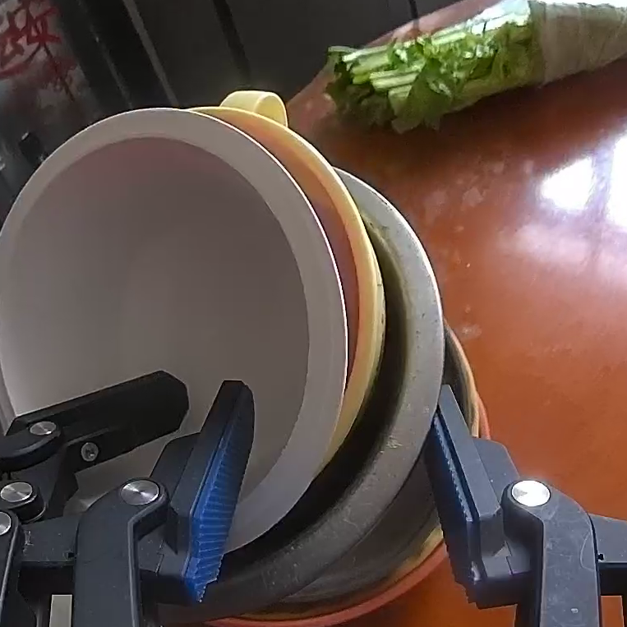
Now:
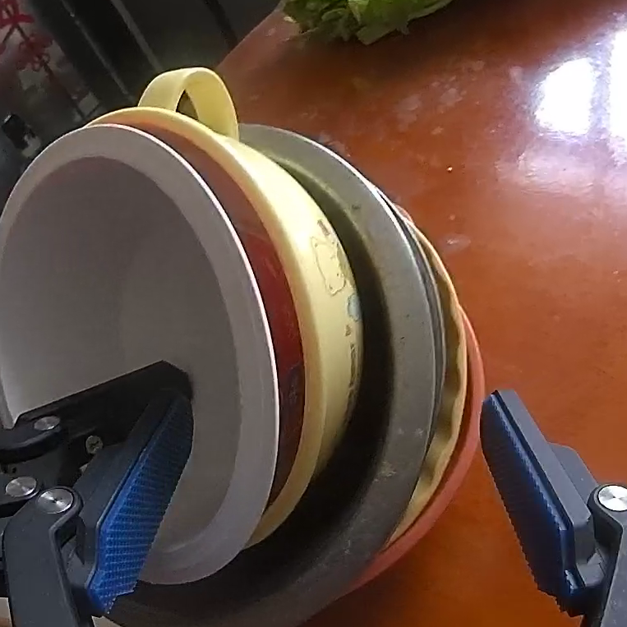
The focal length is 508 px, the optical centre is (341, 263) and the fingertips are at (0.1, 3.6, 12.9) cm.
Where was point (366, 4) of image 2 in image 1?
[405, 100]
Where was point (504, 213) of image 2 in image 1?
[511, 308]
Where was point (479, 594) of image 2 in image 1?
[467, 618]
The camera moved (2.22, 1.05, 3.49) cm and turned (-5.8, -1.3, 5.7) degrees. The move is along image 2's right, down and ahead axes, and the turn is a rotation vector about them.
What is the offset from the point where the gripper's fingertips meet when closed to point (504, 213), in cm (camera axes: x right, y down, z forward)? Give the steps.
Same point in image 1: (511, 308)
Lens distortion: too large to triangulate
Depth ≈ 20.8 cm
Right of the camera ≈ 6.9 cm
Down from the camera ≈ -2.2 cm
Offset = (right, down, depth) − fingertips = (6.9, -2.2, 20.8) − (0.1, 3.6, 12.9) = (6.8, -5.8, 7.9) cm
Between the fingers? no
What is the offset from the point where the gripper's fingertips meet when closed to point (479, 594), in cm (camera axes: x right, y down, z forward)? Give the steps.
Same point in image 1: (467, 618)
Lens distortion: too large to triangulate
Depth ≈ 12.6 cm
Right of the camera ≈ 4.2 cm
Down from the camera ≈ 10.0 cm
Offset = (right, down, depth) − fingertips = (4.2, 10.0, 12.6) − (0.1, 3.6, 12.9) = (4.1, 6.4, -0.3) cm
Between the fingers? no
